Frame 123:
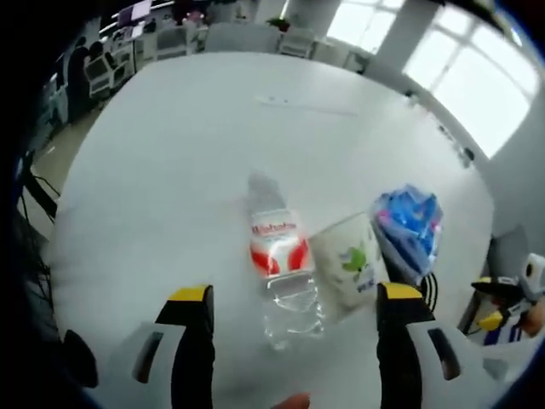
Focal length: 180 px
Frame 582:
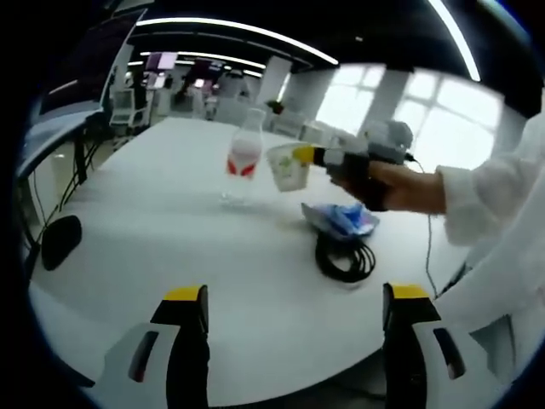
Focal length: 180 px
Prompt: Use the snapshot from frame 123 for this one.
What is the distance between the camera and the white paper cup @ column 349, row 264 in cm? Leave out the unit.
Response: 14.7

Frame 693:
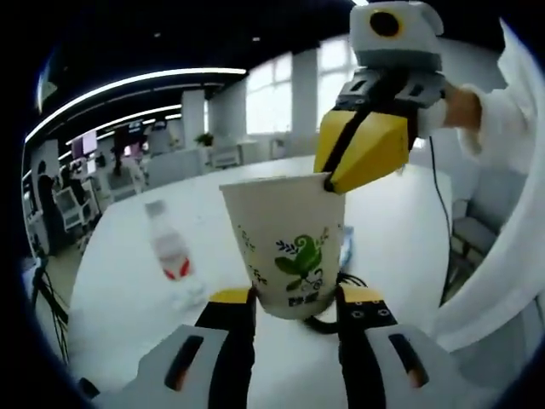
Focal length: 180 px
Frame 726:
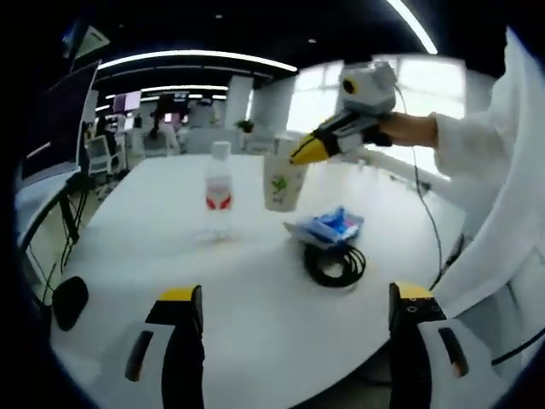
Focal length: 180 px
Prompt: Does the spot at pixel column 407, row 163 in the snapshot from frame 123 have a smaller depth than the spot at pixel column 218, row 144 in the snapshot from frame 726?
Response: no

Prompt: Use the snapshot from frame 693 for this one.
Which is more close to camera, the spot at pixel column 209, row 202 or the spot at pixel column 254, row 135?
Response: spot at pixel column 209, row 202

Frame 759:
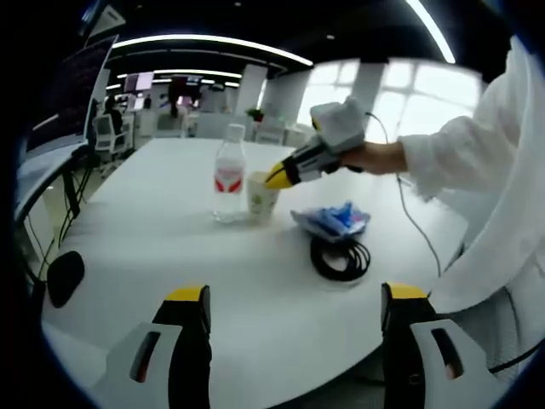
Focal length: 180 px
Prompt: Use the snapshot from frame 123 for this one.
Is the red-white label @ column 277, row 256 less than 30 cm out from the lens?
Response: yes

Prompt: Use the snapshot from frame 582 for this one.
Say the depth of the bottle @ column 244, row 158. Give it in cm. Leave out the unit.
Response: 27.7

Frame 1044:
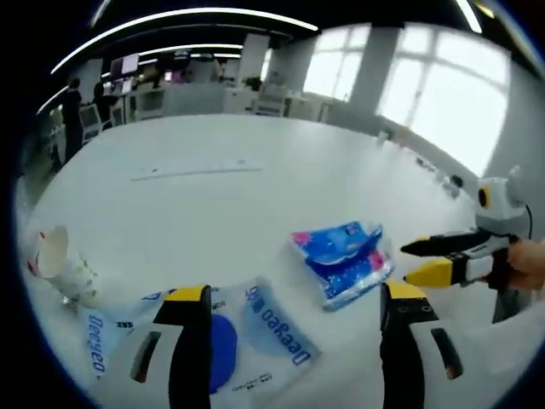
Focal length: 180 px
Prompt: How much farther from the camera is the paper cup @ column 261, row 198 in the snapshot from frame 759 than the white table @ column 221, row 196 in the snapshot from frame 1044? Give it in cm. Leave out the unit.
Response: 4.8

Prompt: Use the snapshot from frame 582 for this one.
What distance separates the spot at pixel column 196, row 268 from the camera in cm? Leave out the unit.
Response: 19.4

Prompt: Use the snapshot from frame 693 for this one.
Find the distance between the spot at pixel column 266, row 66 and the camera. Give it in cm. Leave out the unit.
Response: 313.3

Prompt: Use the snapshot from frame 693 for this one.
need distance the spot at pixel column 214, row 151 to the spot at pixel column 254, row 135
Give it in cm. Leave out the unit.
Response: 114.8

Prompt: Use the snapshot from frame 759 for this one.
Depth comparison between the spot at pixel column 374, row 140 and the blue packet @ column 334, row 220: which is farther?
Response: spot at pixel column 374, row 140

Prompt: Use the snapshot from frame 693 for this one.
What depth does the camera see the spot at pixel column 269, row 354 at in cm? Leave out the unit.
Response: 17.5

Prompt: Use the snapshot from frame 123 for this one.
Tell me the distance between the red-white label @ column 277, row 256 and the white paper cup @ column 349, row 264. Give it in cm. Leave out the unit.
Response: 6.5

